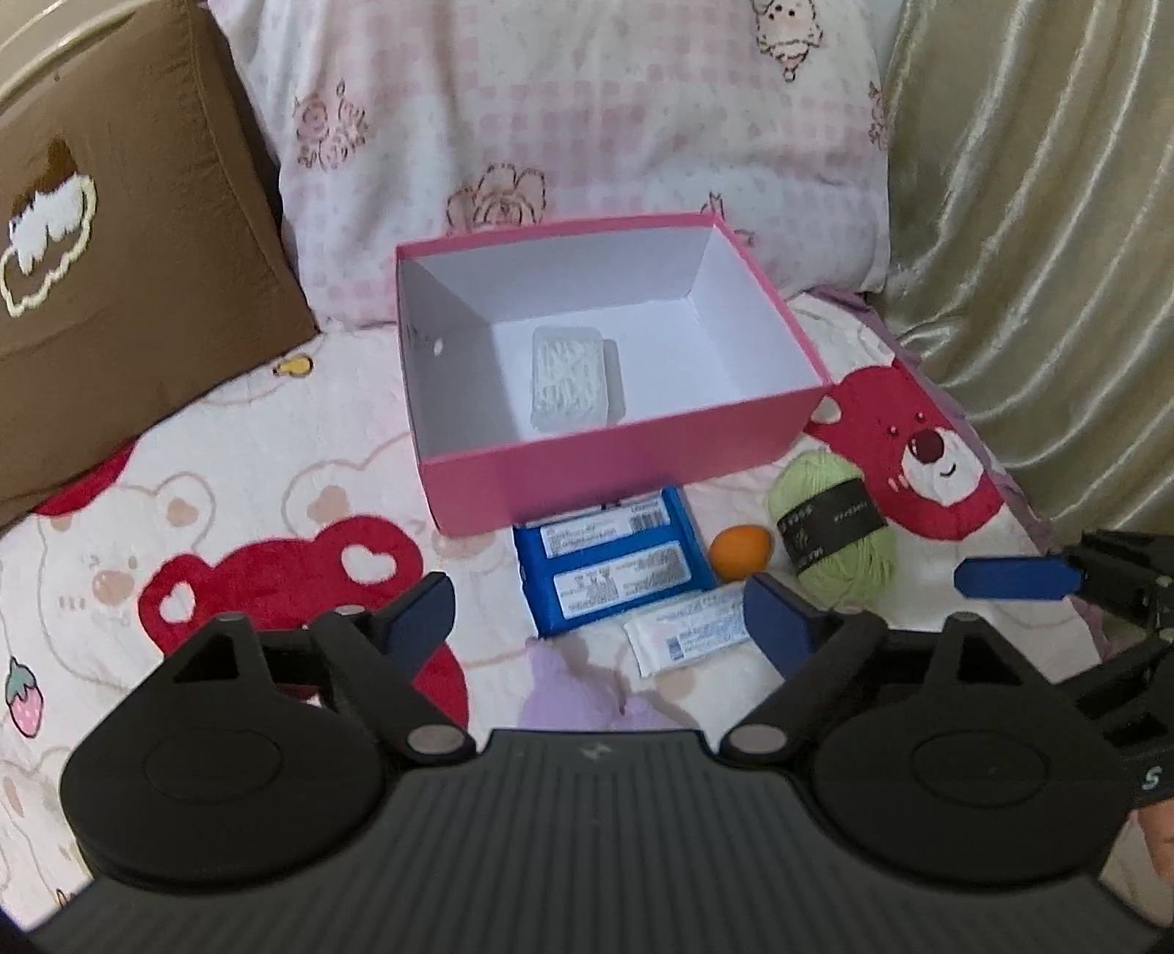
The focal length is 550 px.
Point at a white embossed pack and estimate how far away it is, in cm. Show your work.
Location: (573, 379)
Edges: (532, 380), (608, 380)
Apparent span = 608 - 532 = 76 px
True span: about 6.1 cm
Depth = focal length * true span / apparent span = 550 * 6.1 / 76 = 44.1 cm
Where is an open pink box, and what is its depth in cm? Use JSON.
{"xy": [624, 470], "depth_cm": 36.6}
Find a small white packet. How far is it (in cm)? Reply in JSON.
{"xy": [687, 632], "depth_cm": 33.8}
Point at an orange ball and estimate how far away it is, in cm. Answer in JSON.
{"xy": [742, 551], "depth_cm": 36.4}
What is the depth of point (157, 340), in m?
0.345
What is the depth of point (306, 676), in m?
0.084
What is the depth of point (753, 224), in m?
0.483
